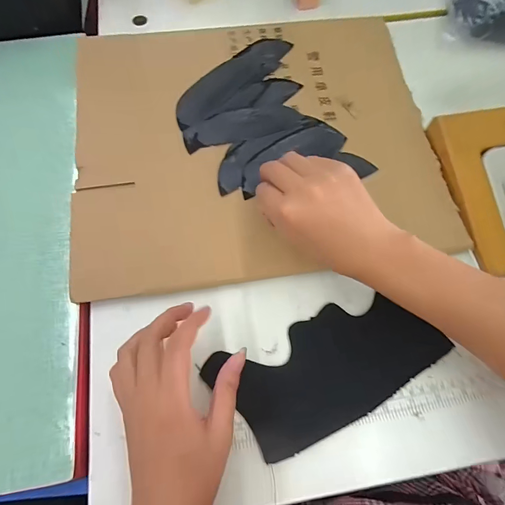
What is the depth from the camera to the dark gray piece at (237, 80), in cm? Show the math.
Edge pixels: (177, 123), (290, 43)
True span across the line of sight ≈ 17.2 cm
Span in the image = √((290 − 177)² + (123 − 43)²) = 138 px
Focal length ≈ 330 px
Depth = focal length × true span ÷ span in the image = 330 × 17.2 ÷ 138 = 41.1 cm
